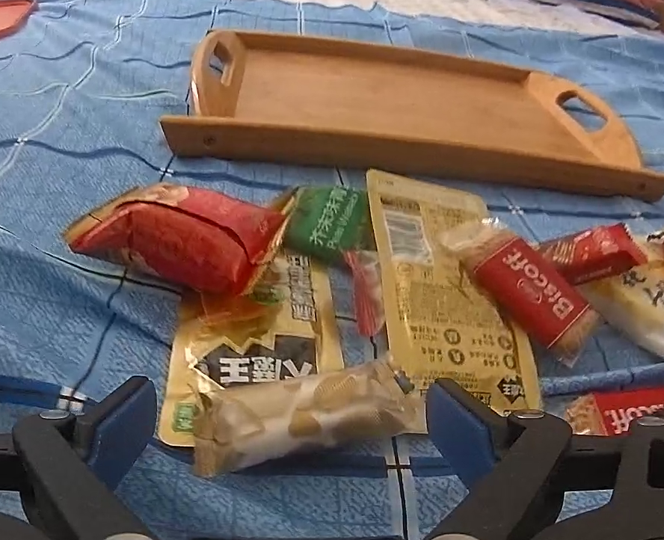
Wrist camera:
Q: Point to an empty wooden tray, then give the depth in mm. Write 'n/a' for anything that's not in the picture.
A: (395,108), 433 millimeters
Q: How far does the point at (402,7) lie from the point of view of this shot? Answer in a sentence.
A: I'd estimate 925 millimeters.
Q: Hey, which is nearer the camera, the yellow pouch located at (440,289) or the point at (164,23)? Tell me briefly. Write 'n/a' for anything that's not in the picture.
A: the yellow pouch located at (440,289)
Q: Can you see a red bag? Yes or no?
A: Yes
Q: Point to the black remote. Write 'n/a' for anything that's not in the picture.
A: n/a
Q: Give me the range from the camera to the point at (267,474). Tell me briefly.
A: About 164 millimeters.
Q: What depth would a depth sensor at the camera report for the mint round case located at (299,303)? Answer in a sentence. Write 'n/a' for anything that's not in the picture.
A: n/a
